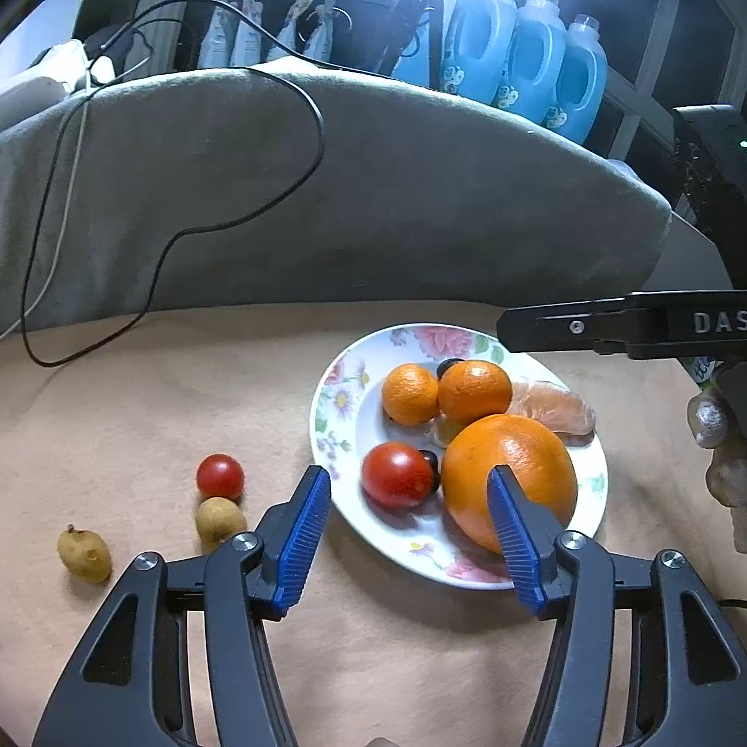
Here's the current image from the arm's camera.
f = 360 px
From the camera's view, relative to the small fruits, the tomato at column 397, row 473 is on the right.
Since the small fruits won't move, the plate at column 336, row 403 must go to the left in the image to meet it.
